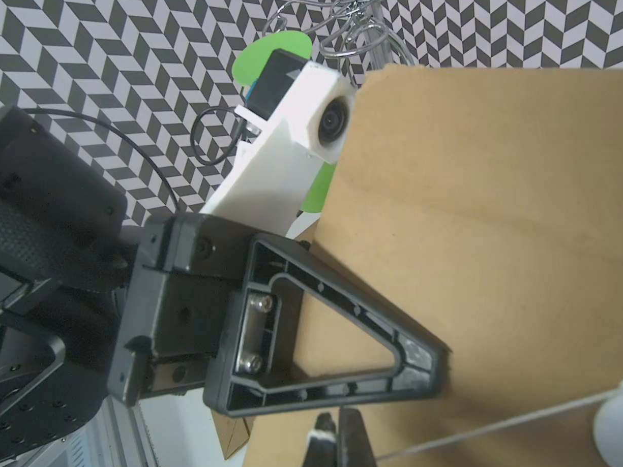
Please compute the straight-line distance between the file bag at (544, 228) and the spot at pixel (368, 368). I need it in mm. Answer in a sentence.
I'd say 68 millimetres.
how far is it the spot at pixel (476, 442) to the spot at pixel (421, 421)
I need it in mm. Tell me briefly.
Close to 16 millimetres.
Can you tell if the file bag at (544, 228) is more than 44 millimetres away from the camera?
Yes
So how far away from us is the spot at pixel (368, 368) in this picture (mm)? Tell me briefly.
About 119 millimetres from the camera.
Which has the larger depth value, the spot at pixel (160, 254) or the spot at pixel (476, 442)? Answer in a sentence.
That would be the spot at pixel (160, 254).
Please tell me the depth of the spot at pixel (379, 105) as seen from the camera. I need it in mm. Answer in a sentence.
Its depth is about 128 millimetres.
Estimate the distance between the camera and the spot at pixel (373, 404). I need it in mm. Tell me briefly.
Around 112 millimetres.
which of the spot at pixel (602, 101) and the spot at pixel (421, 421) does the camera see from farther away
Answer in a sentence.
The spot at pixel (421, 421) is further away.
